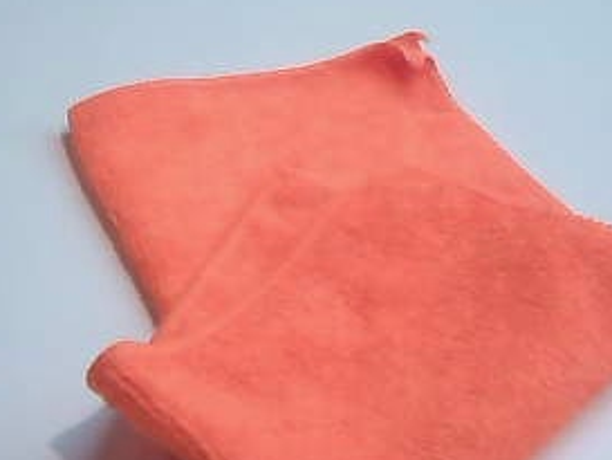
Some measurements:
How far is the surface at [453, 268] from where the picture was taken?
~12.3 in
Need the camera-distance difference: the surface at [10, 10] minus the surface at [395, 373].
~6.8 in
What's the length of the vector from the surface at [359, 351] to the surface at [10, 10]?
~10.2 in
how far past the surface at [359, 351] is the surface at [411, 171], depth-wise
~2.4 in
